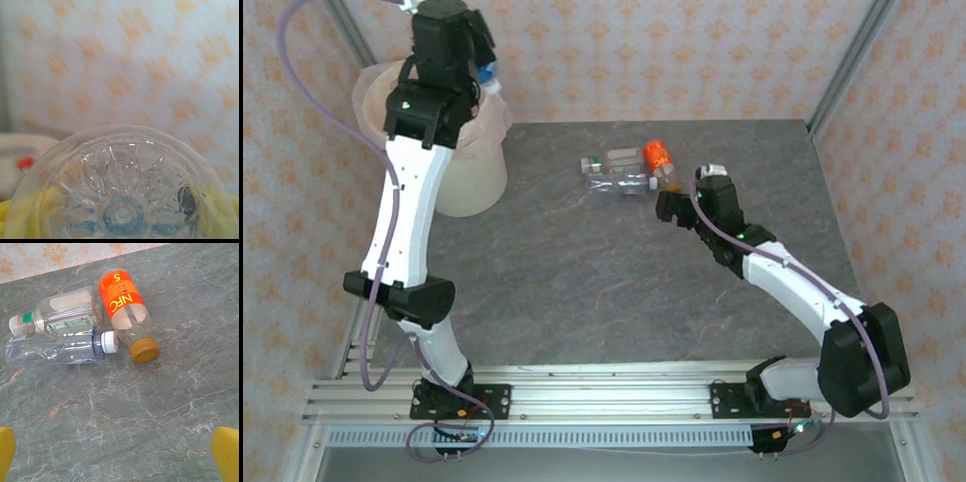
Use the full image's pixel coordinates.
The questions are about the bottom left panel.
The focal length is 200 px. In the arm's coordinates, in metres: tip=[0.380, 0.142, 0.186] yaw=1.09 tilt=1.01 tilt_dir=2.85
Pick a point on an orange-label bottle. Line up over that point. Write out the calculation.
Orange-label bottle: at (123, 305)
Spot straight below the gripper: (153, 459)
Offset right in the picture: about -0.015 m
Offset up in the picture: about 0.194 m
Picture right, in the arm's axes = (cos(yaw), sin(yaw)) = (cos(1.09), sin(1.09)) = (0.462, 0.887)
Picture up, in the arm's axes = (-sin(yaw), cos(yaw)) = (-0.887, 0.462)
Move = offset right * picture right + offset up * picture up = -0.015 * (0.462, 0.887) + 0.194 * (-0.887, 0.462) = (-0.179, 0.076) m
New position = tip + move = (0.380, 0.142) + (-0.179, 0.076) = (0.201, 0.218) m
Length of the move = sqrt((-0.179)^2 + 0.076^2) = 0.194 m
Lined up before the move (within 0.02 m)? 0.194 >= 0.02, so no
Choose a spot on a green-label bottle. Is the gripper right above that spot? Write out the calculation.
Green-label bottle: at (62, 315)
Spot straight below the gripper: (153, 459)
Offset right in the picture: about -0.117 m
Offset up in the picture: about 0.207 m
Picture right, in the arm's axes = (cos(yaw), sin(yaw)) = (cos(1.09), sin(1.09)) = (0.462, 0.887)
Picture up, in the arm's axes = (-sin(yaw), cos(yaw)) = (-0.887, 0.462)
Move = offset right * picture right + offset up * picture up = -0.117 * (0.462, 0.887) + 0.207 * (-0.887, 0.462) = (-0.238, -0.008) m
New position = tip + move = (0.380, 0.142) + (-0.238, -0.008) = (0.142, 0.134) m
Length of the move = sqrt((-0.238)^2 + (-0.008)^2) = 0.238 m
Lined up (within 0.02 m)? 0.238 >= 0.02, so no
